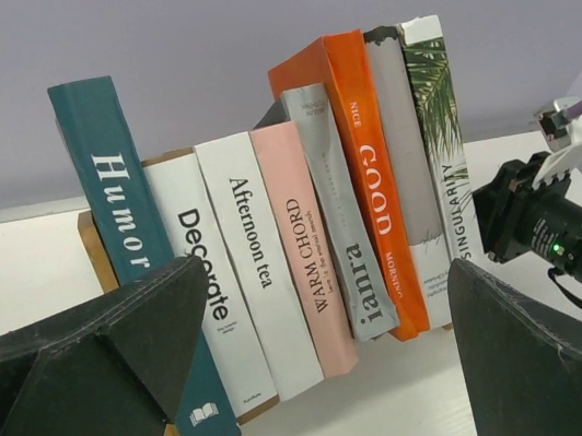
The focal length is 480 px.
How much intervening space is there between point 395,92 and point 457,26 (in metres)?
0.34

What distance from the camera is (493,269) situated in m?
0.65

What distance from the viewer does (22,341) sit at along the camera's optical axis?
0.09 meters

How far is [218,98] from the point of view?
0.62 meters

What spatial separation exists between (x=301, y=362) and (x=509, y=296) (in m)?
0.31

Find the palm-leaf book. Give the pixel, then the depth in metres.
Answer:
(439, 110), 0.400 metres

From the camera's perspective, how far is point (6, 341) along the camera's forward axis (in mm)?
87

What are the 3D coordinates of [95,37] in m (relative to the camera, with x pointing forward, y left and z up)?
(0.514, 0.202, 0.188)

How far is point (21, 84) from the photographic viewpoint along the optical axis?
1.751 feet

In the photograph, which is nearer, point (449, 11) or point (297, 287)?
point (297, 287)

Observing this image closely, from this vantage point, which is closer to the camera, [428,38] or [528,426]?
[528,426]

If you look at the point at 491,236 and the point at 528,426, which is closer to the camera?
the point at 528,426

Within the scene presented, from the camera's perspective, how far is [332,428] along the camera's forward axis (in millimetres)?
510

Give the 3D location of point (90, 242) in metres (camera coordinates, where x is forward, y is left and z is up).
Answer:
(0.321, 0.129, -0.016)

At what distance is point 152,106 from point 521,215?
1.465 ft

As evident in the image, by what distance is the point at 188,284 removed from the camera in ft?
0.45

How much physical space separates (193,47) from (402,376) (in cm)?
45.4

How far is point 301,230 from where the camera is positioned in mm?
378
